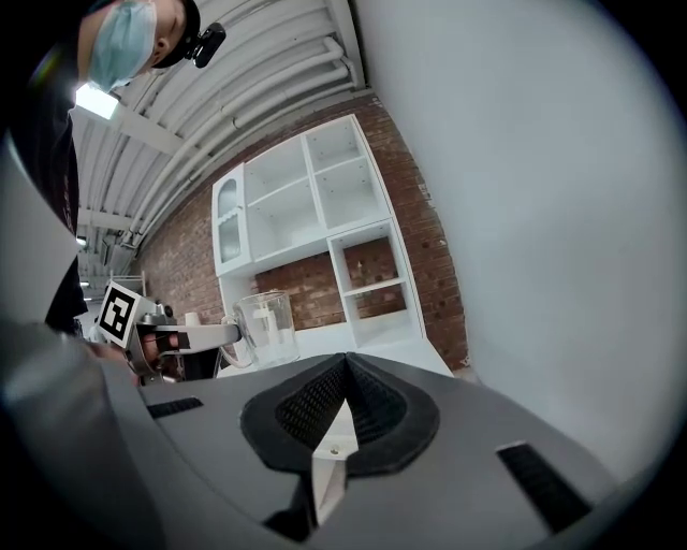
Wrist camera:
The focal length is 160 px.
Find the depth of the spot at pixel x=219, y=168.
131.5 cm

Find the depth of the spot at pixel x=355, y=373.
9.0 cm

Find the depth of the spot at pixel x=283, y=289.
108.3 cm

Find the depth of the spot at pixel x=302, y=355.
77.4 cm

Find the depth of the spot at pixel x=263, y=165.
87.4 cm

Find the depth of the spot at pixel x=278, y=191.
75.6 cm

